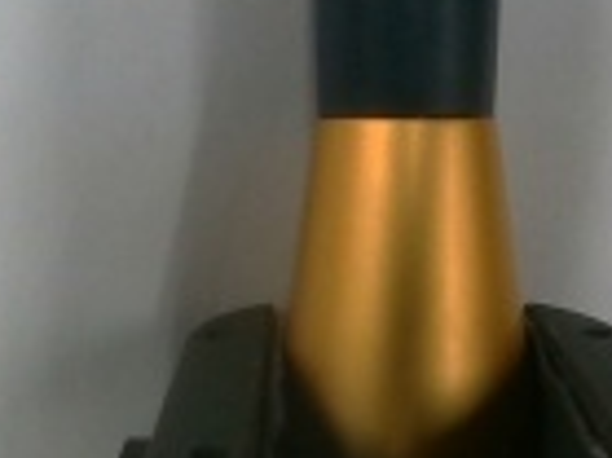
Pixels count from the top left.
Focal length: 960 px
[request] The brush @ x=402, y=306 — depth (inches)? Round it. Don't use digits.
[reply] Three inches.
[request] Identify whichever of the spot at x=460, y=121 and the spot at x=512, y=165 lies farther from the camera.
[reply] The spot at x=512, y=165.
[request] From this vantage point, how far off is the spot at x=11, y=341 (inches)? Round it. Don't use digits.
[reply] Four inches.
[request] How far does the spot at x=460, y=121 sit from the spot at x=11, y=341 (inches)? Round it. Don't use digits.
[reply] Two inches.
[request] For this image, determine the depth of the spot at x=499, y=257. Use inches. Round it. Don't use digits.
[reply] Three inches.
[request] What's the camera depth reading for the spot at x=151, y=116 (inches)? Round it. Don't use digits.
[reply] Four inches.
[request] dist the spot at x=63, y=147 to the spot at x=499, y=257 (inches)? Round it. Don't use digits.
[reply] Two inches.
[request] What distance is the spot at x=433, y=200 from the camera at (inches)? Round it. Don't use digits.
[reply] Three inches.
